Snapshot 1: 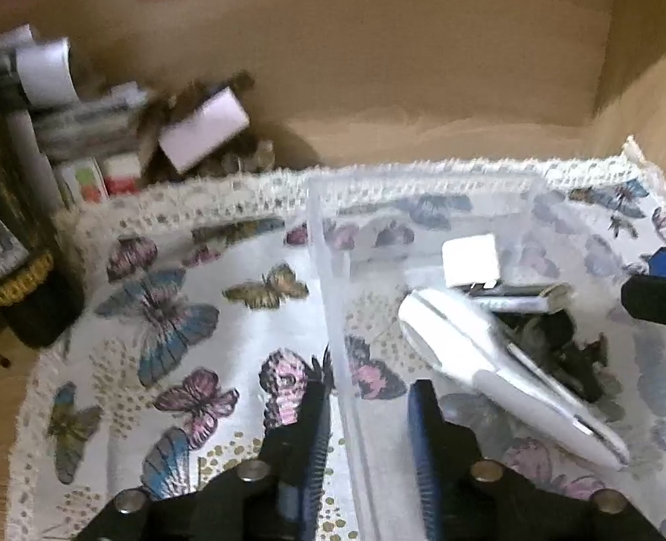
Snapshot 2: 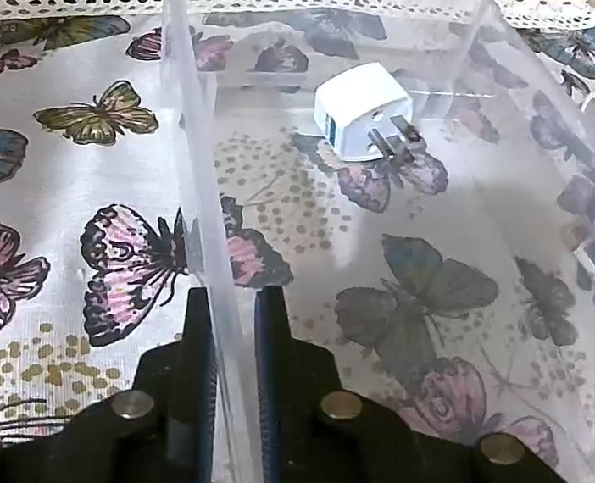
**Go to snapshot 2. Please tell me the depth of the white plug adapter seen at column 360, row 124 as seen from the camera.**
227mm.

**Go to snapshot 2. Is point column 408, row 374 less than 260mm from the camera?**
Yes.

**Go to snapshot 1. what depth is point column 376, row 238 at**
319mm.

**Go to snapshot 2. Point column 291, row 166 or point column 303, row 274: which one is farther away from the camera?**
Point column 291, row 166.

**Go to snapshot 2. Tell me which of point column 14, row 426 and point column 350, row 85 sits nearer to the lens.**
Point column 14, row 426.

